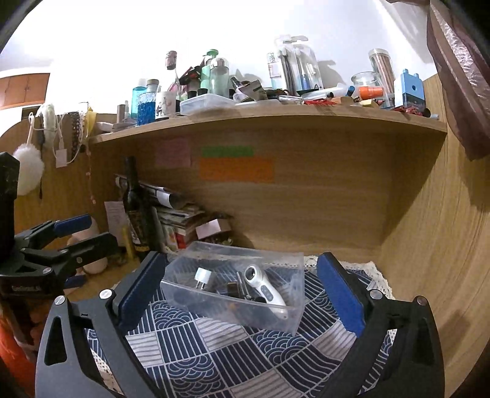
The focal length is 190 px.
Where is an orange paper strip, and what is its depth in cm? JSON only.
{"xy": [254, 169], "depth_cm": 47.6}
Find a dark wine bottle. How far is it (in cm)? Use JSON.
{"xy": [135, 199], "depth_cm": 41.7}
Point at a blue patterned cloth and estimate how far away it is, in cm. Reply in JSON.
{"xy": [193, 355], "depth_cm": 21.7}
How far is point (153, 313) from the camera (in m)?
0.295
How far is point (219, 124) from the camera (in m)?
0.289
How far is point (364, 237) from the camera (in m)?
0.414
